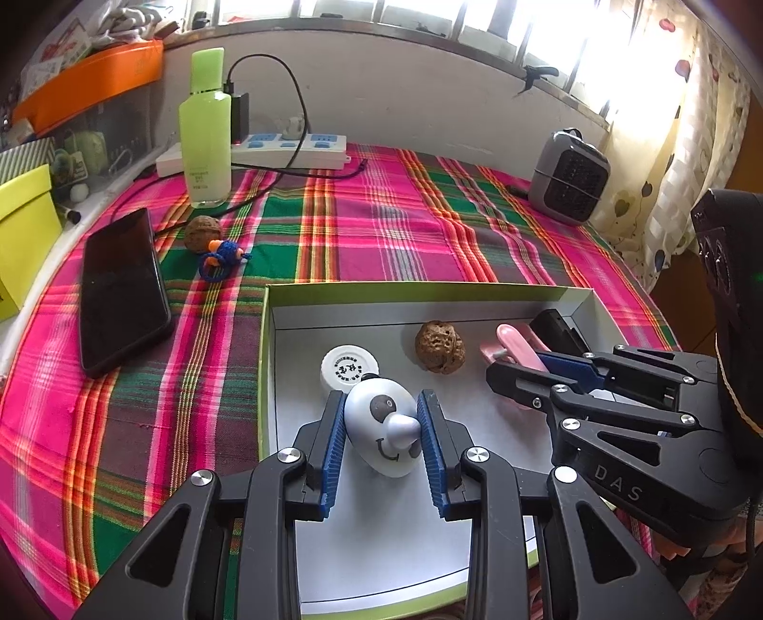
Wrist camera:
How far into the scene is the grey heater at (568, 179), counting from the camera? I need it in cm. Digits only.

31.1

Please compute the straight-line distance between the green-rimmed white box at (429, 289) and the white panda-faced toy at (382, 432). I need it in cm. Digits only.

8.4

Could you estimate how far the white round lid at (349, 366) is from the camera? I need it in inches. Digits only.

5.3

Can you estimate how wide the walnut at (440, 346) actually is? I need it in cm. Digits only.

2.6

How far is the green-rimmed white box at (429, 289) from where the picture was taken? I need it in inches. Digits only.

6.2

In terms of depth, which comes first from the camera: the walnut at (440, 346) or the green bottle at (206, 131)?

walnut

